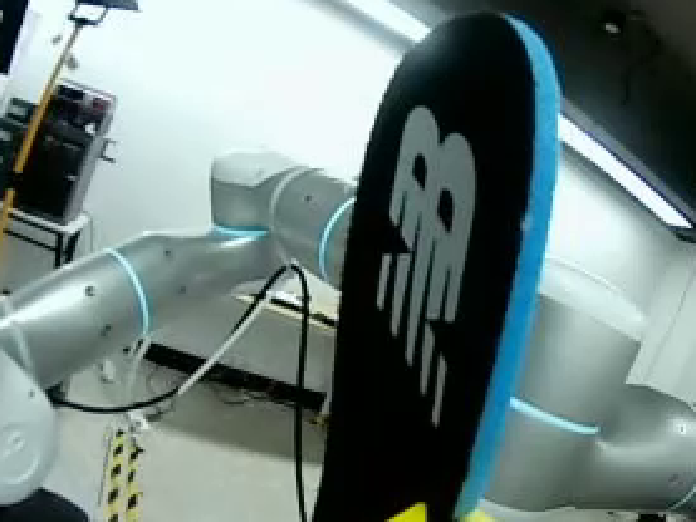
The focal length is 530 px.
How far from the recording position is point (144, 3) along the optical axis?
2735mm

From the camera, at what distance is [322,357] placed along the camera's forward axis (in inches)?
136.77

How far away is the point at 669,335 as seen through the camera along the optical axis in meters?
4.204

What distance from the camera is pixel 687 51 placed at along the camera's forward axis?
3101mm

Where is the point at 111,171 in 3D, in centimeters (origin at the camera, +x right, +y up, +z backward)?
(-140.3, 54.6, -288.3)

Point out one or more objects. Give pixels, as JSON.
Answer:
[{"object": "insole", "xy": [440, 232]}]

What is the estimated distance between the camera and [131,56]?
2773mm

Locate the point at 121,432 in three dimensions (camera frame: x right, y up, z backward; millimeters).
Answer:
(-1101, -772, -2260)

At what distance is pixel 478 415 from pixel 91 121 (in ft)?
9.482

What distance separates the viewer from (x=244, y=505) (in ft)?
6.972

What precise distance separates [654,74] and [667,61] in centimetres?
15.9

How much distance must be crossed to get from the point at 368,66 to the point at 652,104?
2.238 metres

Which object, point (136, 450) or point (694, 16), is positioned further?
point (694, 16)

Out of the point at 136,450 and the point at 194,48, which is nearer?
the point at 136,450

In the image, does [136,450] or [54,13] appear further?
[54,13]

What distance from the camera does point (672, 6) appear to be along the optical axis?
108.57 inches

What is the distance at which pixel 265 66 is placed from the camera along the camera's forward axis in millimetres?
3044

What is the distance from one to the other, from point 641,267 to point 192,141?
12.709 feet
